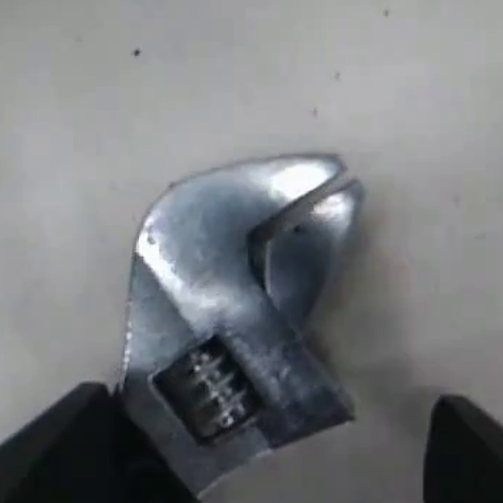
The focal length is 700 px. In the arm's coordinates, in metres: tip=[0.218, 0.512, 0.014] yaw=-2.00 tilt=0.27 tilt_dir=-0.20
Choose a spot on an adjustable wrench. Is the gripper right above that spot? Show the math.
Adjustable wrench: at (230, 323)
Spot straight below the gripper: (264, 463)
Offset right in the image ≈ -0.006 m
Offset up in the image ≈ 0.025 m
Image right, in the arm's axes = (cos(yaw), sin(yaw)) = (cos(-2.00), sin(-2.00)) = (-0.416, -0.909)
Image up, in the arm's axes = (-sin(yaw), cos(yaw)) = (0.909, -0.416)
Move = offset right × image right + offset up × image up = -0.006 × (-0.416, -0.909) + 0.025 × (0.909, -0.416) = (0.025, -0.005) m
New position = tip + move = (0.218, 0.512) + (0.025, -0.005) = (0.243, 0.507) m
Length of the move = √(0.025² + (-0.005)²) = 0.025 m
Lined up (within 0.02 m)? 0.025 ≥ 0.02, so no
